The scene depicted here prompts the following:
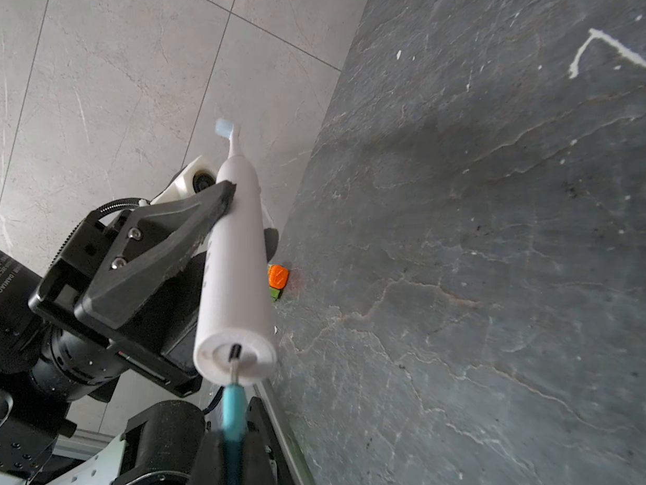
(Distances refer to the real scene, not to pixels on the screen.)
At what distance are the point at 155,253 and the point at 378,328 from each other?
0.672 ft

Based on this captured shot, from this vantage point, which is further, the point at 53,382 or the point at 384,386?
the point at 384,386

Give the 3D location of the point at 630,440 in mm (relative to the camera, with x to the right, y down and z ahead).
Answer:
(110, 69, 163)

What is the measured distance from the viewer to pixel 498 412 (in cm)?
20.4

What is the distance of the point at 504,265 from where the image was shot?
22.8 centimetres

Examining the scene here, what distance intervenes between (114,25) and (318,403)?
55.1 centimetres

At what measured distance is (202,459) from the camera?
73 mm

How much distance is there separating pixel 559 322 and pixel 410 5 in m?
0.352

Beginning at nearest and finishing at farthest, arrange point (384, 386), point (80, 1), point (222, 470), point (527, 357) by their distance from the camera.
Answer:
point (222, 470)
point (527, 357)
point (384, 386)
point (80, 1)

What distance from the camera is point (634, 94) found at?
0.204 m

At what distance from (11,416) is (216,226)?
0.657 ft

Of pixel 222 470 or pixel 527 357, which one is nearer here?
pixel 222 470

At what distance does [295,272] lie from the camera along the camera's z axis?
0.462 meters

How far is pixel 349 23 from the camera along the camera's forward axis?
61.6cm

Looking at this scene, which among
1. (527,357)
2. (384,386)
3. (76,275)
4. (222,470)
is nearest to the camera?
(222,470)

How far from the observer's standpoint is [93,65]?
0.465m

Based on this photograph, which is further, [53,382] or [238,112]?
[238,112]

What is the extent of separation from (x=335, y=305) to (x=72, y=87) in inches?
18.99

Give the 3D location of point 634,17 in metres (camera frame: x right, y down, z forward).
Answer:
(0.145, -0.101, 0.216)

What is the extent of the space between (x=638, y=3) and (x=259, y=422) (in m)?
0.416

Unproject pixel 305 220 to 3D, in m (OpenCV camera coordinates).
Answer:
(-0.030, -0.028, 0.488)

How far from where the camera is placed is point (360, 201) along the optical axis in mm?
381

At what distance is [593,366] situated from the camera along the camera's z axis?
0.180m
